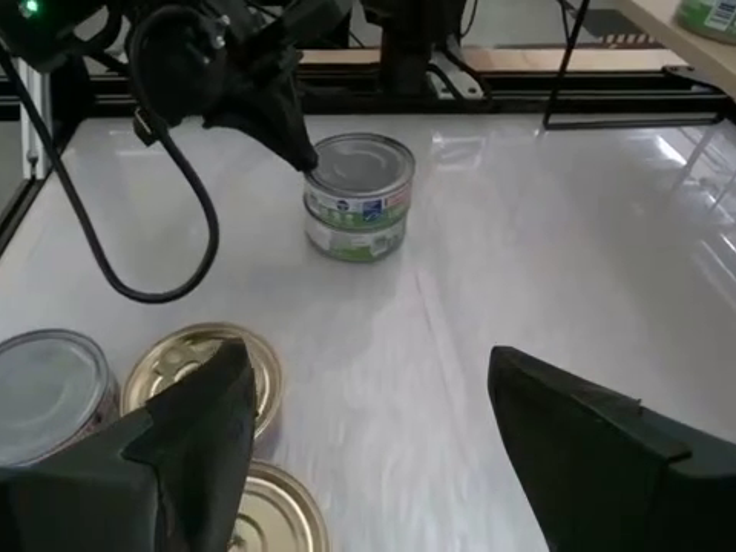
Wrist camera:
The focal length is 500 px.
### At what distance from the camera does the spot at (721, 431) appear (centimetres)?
Approximately 31.5 centimetres.

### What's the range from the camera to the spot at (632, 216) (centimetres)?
I'd estimate 45.7 centimetres.

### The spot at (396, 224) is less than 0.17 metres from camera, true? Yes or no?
No.

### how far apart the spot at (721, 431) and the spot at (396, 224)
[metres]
0.247 metres or so.

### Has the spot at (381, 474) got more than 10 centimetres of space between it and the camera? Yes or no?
Yes.

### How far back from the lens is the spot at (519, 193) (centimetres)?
The camera is 47.2 centimetres from the spot at (519, 193).

